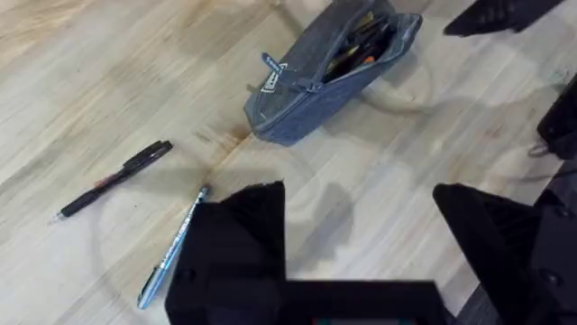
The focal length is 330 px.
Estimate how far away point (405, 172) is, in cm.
43.6
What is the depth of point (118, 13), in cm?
37.4
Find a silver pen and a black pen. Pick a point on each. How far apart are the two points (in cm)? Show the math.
Silver pen: pixel (151, 287), depth ≈ 34.7 cm
Black pen: pixel (160, 147), depth ≈ 36.2 cm
Gap across the image ≈ 14.8 cm
Depth gap = 36.2 - 34.7 = 1.5 cm
Total distance = sqrt(gap across the image^2 + depth gap^2) = sqrt(14.8^2 + 1.5^2) = 14.9 cm
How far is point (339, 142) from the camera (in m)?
0.419
